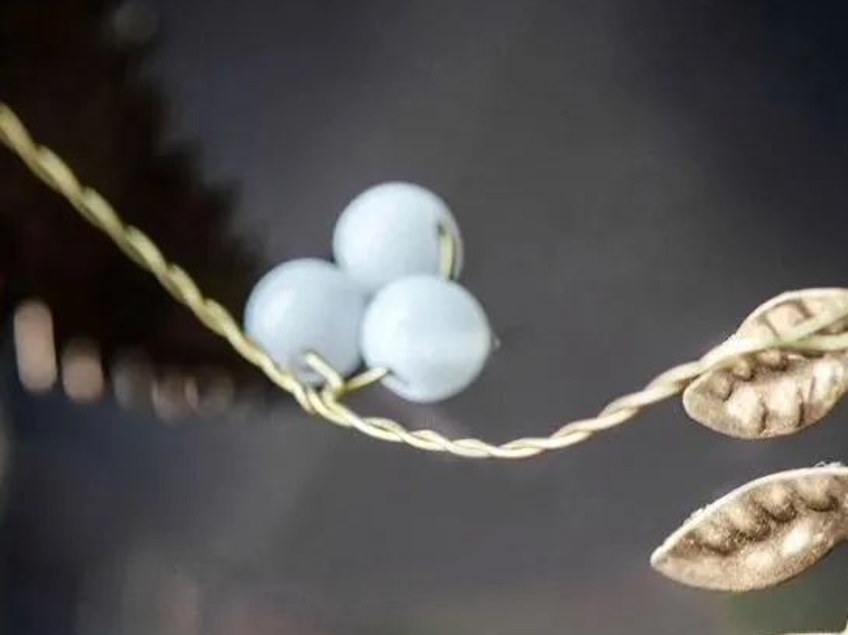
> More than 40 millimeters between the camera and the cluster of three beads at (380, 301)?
Yes.
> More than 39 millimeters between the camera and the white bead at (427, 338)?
Yes.
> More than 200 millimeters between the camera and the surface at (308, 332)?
No.
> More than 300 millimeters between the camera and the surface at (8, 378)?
No.
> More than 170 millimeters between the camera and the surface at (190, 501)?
No.
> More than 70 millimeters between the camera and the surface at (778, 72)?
Yes.
